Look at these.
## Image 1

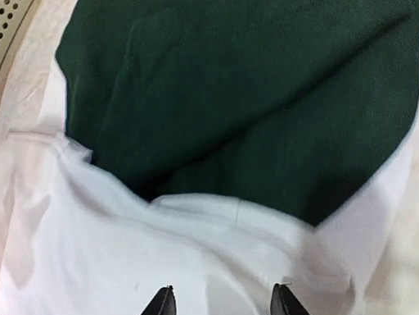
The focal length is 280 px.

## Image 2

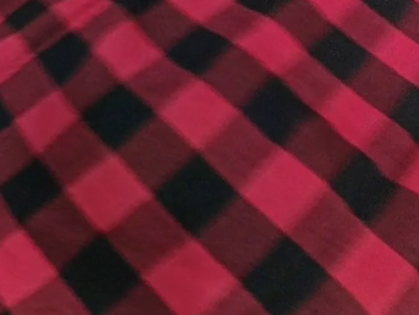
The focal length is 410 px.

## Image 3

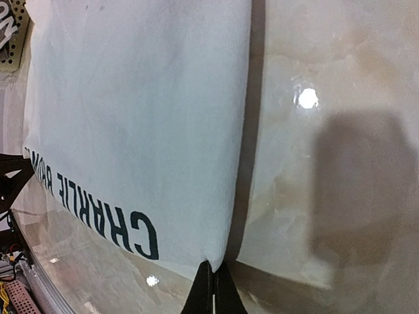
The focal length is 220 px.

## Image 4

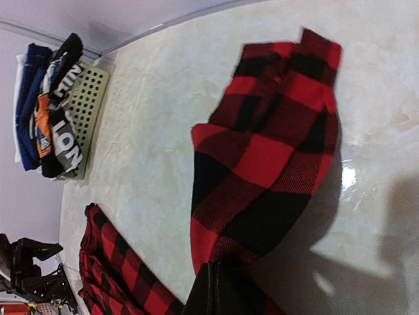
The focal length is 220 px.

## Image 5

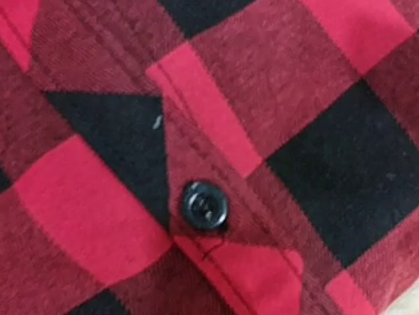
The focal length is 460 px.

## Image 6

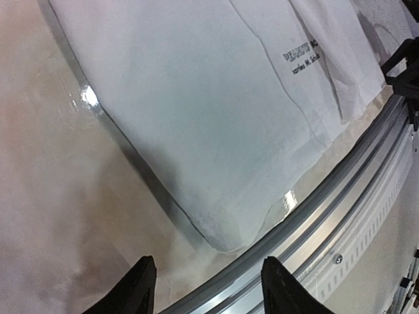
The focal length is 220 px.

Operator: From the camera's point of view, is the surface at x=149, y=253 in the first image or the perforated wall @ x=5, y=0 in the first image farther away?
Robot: The perforated wall @ x=5, y=0 in the first image
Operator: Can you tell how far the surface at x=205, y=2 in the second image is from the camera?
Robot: 32.8 cm
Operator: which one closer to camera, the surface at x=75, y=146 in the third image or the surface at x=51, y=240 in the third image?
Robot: The surface at x=75, y=146 in the third image
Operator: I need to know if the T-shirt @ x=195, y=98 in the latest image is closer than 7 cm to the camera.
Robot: Nope
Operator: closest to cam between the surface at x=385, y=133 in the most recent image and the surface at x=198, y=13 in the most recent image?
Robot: The surface at x=198, y=13 in the most recent image
